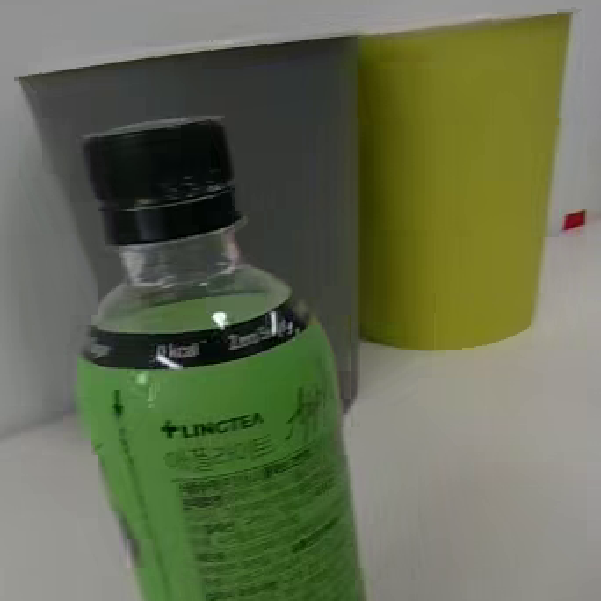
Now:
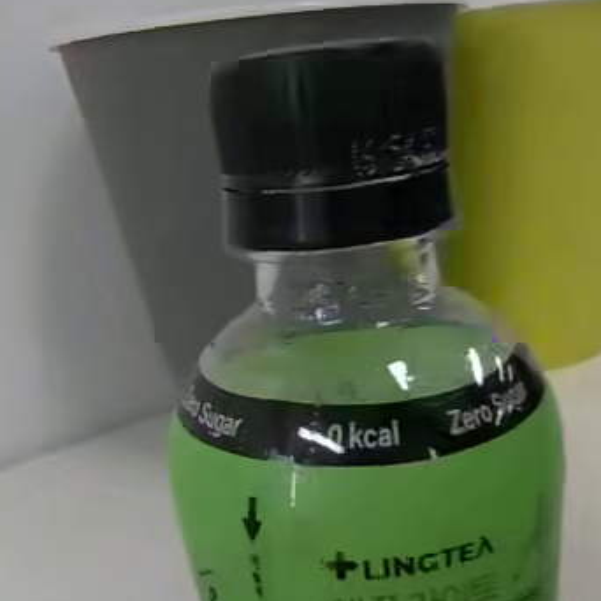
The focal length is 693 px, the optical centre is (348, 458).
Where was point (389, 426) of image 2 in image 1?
[193, 344]
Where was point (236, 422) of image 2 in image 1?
[108, 348]
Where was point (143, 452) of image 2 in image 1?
hidden
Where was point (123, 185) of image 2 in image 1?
[77, 195]
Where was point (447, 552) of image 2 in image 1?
[233, 420]
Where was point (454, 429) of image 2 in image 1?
[232, 346]
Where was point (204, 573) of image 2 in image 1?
[97, 448]
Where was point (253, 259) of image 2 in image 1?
[120, 251]
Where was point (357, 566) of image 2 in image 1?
[178, 429]
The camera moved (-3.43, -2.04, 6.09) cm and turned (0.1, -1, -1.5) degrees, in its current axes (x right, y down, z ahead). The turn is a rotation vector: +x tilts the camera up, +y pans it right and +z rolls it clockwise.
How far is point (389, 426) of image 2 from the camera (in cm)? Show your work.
In image 1: (193, 344)
Lens distortion: small
Without the rotation = (193, 344) rotated by (-0.1, 1, 1.5) degrees = (209, 342)
Disparity in x = 209 − 389 = -180 px
Pixels from centre = 209 − 348 = -139 px
Depth = (focal length × move right − pixels from centre × move ahead) / disparity = (693 × (-3.43) − (-139) × 6.09) / (-180) = (-2376.99 − (-846.51)) / (-180) = -1530.48 / (-180) = 8.5 cm
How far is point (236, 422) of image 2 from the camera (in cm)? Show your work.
In image 1: (108, 348)
Lens distortion: small
Without the rotation = (108, 348) rotated by (-0.1, 1, 1.5) degrees = (124, 344)
Disparity in x = 124 − 236 = -112 px
Pixels from centre = 124 − 348 = -224 px
Depth = (focal length × move right − pixels from centre × move ahead) / disparity = (693 × (-3.43) − (-224) × 6.09) / (-112) = (-2376.99 − (-1364.16)) / (-112) = -1012.83 / (-112) = 9.0 cm
